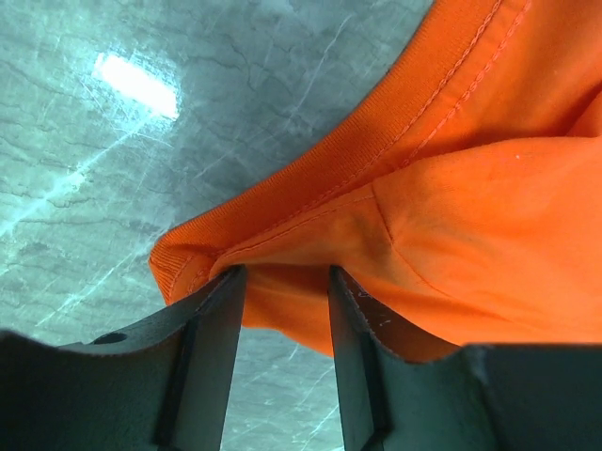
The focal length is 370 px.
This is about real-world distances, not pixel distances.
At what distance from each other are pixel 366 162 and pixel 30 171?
0.11 metres

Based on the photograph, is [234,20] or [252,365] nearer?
[234,20]

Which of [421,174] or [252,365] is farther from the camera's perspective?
[252,365]

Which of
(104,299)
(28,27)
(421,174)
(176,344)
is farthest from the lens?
(104,299)

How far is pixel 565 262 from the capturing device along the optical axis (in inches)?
6.26

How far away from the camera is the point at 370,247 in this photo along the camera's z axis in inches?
5.74

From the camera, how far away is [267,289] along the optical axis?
0.15 metres

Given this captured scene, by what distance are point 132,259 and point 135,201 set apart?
2.7 cm

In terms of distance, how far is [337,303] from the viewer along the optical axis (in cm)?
11.8

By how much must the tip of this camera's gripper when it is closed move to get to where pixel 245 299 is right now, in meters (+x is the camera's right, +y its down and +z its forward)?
(-0.017, 0.012, 0.006)

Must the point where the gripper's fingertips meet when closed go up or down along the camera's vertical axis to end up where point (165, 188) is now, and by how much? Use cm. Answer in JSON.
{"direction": "up", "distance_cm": 3.2}

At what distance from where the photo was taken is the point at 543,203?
142 mm

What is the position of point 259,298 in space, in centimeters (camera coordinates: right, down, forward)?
(-1.7, 3.0, 15.6)

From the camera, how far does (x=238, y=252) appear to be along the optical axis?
0.14 meters

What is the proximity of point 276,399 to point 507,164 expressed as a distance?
170 millimetres

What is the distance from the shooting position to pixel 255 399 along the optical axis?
0.21 metres

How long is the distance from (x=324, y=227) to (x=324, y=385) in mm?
113

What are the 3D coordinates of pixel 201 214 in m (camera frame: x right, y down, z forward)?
(-0.037, -0.005, 0.138)

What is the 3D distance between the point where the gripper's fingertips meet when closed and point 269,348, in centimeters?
5.6

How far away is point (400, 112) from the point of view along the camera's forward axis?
0.12 metres

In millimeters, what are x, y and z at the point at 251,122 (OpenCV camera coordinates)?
(-16, -35, 121)

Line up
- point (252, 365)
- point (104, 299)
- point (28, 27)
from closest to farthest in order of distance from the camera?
point (28, 27) < point (104, 299) < point (252, 365)

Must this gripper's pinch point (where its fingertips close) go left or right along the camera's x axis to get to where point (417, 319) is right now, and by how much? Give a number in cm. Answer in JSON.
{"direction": "right", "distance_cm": 6.1}

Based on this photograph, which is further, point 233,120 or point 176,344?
point 233,120

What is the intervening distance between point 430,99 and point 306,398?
0.570ft

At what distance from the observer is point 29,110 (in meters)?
0.11

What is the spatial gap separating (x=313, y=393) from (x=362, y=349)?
15.6cm
